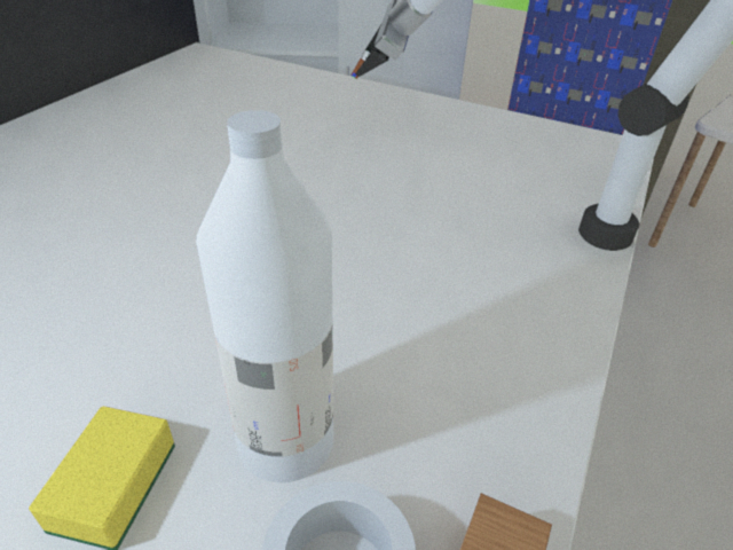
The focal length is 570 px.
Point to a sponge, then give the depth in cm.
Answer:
(104,478), 44.3 cm

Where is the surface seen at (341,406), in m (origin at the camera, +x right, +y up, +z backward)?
(-0.024, -0.128, -0.552)

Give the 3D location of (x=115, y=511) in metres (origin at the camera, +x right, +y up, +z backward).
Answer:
(-0.189, -0.178, -0.425)

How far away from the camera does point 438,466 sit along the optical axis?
505 millimetres

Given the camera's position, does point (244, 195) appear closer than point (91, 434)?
Yes

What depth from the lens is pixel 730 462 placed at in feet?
4.40

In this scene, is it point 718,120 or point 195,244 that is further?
point 718,120

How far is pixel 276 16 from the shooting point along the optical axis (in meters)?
1.99

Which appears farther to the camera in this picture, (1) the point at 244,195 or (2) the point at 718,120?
(2) the point at 718,120

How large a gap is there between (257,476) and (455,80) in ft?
5.33

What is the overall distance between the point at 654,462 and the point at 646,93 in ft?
3.35

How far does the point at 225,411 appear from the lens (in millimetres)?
542

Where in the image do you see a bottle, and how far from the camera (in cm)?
(270, 304), 35.5 cm

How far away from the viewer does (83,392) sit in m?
0.55

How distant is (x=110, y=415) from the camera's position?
488mm

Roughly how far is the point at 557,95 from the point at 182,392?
130.4 cm

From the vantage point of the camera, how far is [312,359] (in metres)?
0.41

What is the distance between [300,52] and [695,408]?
153.0 cm

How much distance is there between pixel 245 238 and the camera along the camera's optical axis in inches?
13.18
